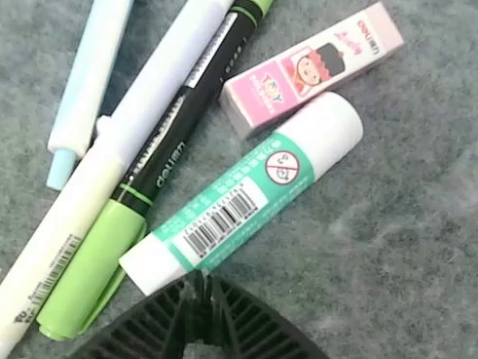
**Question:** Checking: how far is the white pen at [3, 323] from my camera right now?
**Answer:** About 120 millimetres from the camera.

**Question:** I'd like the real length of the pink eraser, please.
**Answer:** That's around 61 millimetres.

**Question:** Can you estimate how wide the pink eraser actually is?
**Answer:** I'd estimate 16 millimetres.

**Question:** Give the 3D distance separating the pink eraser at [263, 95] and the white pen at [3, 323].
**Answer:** I get 97 millimetres.

